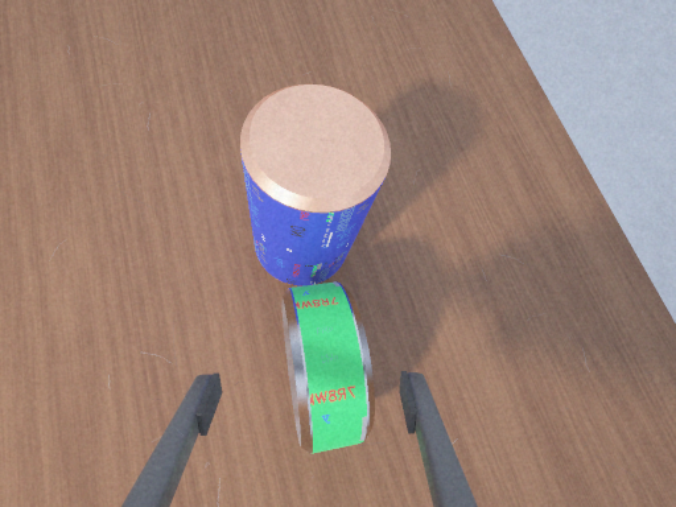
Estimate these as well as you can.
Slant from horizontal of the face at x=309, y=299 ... 44°
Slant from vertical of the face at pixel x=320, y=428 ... 45°
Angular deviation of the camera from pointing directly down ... 22°
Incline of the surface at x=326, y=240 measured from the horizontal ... 90°
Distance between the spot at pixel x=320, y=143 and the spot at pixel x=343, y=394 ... 11 cm
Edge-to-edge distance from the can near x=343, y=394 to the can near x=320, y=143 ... 1 cm
